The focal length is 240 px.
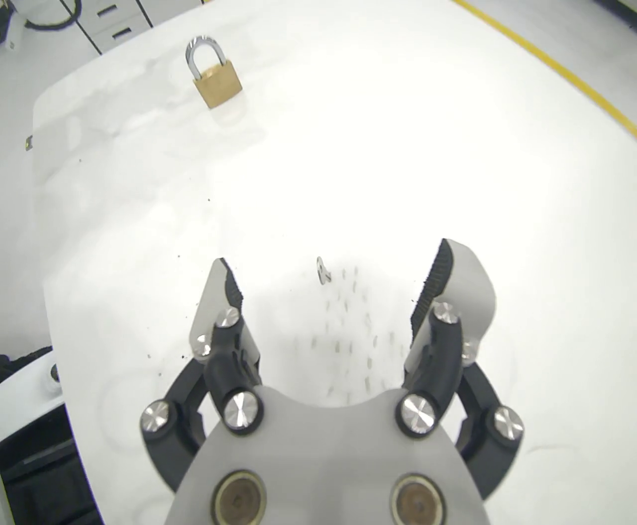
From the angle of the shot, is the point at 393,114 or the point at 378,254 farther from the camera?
the point at 393,114

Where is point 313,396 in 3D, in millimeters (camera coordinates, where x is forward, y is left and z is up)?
(156, 5, -98)

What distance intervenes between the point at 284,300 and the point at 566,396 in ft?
0.675

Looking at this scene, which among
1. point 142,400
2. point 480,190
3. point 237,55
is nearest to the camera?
point 142,400

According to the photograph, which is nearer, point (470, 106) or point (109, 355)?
point (109, 355)

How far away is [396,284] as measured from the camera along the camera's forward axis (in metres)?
0.176

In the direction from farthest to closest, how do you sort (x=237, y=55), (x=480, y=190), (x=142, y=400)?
(x=237, y=55) → (x=480, y=190) → (x=142, y=400)

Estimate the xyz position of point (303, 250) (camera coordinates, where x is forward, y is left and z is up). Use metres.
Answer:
(0.192, 0.014, 0.001)

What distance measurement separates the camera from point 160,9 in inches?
52.49

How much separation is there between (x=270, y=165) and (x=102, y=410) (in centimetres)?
25.2

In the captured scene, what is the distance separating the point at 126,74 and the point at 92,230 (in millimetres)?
257

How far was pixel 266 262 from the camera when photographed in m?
0.191

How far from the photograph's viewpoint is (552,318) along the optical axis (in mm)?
160

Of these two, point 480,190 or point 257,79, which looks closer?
point 480,190

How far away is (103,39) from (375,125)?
216.2cm

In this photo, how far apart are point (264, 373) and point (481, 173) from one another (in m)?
0.244

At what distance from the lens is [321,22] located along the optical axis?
11.96 inches

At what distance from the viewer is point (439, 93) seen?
0.242 metres

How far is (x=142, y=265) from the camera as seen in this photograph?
0.205 metres

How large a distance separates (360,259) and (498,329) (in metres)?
0.109

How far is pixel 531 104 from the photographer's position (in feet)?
0.755

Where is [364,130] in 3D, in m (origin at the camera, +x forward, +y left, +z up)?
(0.231, -0.043, 0.120)

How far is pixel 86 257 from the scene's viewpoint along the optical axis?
0.701 feet
